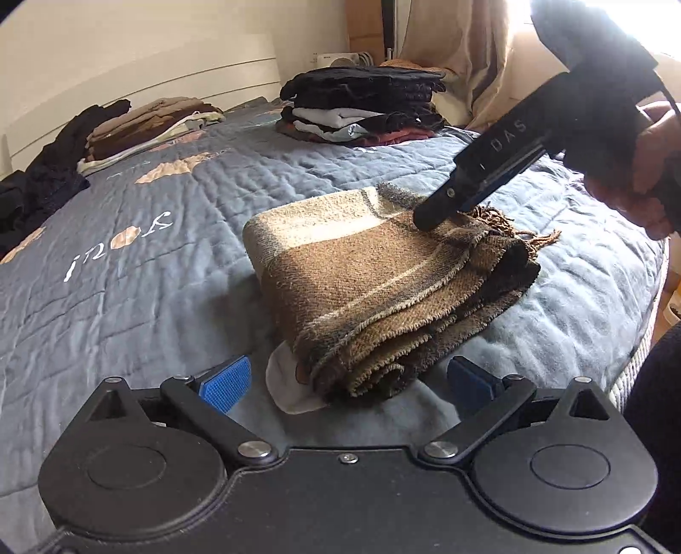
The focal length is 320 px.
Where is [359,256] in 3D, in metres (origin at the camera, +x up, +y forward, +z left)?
(0.018, 0.236, -0.008)

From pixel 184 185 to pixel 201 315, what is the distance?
43.3cm

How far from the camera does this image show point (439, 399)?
169mm

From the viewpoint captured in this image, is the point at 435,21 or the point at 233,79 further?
the point at 233,79

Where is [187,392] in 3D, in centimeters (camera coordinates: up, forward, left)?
(-3.4, 8.5, 5.0)

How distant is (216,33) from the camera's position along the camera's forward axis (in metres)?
1.314

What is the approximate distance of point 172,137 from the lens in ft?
3.758

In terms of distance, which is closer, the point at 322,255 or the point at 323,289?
the point at 323,289

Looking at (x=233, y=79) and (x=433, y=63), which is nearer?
(x=433, y=63)

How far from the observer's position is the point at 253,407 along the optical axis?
0.184 metres

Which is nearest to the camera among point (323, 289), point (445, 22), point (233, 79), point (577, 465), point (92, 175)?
point (577, 465)

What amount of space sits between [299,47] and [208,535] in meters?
2.218

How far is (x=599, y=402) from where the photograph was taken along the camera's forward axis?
0.068 metres

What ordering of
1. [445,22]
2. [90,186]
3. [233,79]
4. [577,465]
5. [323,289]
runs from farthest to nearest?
1. [233,79]
2. [445,22]
3. [90,186]
4. [323,289]
5. [577,465]

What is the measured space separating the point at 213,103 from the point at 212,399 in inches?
74.53

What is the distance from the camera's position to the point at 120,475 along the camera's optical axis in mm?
42

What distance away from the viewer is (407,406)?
169 millimetres

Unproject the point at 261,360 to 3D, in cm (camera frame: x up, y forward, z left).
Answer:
(-5.7, 21.8, 6.2)

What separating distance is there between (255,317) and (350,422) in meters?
0.127

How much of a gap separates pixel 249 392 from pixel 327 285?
0.292 feet

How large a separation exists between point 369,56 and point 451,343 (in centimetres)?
202.2

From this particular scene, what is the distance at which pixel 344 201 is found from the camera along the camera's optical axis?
29.9 cm

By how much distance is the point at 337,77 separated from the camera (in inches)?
23.49
